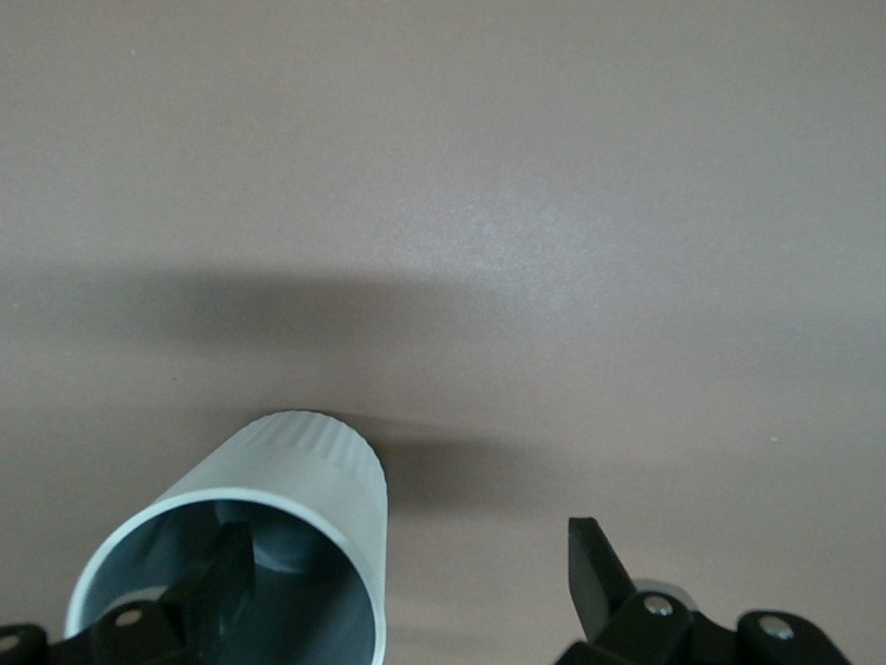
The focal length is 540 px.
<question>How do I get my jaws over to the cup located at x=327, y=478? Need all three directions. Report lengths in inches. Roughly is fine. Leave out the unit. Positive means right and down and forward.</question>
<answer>(-1, -1, 0)</answer>
